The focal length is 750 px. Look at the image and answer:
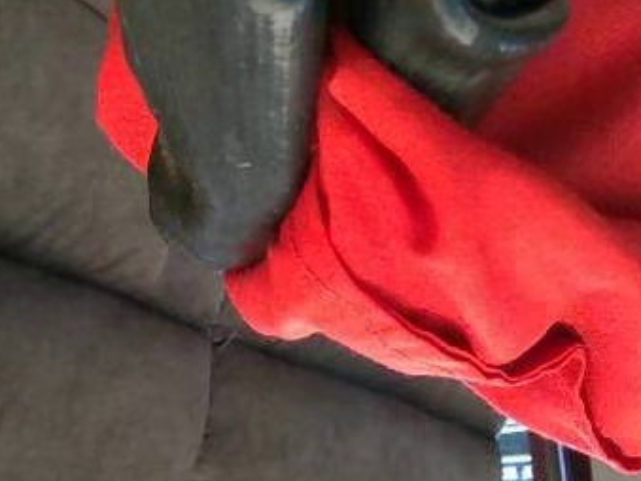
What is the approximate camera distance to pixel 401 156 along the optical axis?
0.06 meters

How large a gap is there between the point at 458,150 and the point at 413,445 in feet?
3.12

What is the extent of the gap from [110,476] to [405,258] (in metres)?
0.61

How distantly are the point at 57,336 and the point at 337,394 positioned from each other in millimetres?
399

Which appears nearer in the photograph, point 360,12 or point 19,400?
point 360,12

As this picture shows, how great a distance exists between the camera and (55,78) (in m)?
0.55

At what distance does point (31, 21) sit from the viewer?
53.2cm

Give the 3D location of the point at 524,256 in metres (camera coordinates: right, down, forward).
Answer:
(0.019, 0.002, 0.070)

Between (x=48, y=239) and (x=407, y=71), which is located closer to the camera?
(x=407, y=71)

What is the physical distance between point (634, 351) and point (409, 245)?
0.113 ft

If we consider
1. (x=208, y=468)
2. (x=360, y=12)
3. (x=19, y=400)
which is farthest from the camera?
(x=208, y=468)

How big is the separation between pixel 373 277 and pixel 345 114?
16 millimetres

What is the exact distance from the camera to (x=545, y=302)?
7.3 cm

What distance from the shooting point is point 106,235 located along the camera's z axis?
625 millimetres

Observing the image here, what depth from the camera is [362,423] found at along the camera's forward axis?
2.931 ft

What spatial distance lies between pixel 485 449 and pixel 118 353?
0.70 metres

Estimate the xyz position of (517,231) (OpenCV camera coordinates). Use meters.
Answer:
(0.018, -0.001, 0.069)

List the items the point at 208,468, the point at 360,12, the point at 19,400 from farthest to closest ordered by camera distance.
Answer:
the point at 208,468, the point at 19,400, the point at 360,12

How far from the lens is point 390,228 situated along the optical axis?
6.5cm

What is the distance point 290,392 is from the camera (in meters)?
0.82

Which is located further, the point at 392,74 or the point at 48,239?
the point at 48,239

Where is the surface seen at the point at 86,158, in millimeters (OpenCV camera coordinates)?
(-186, -65, 587)

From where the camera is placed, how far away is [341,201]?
65 mm
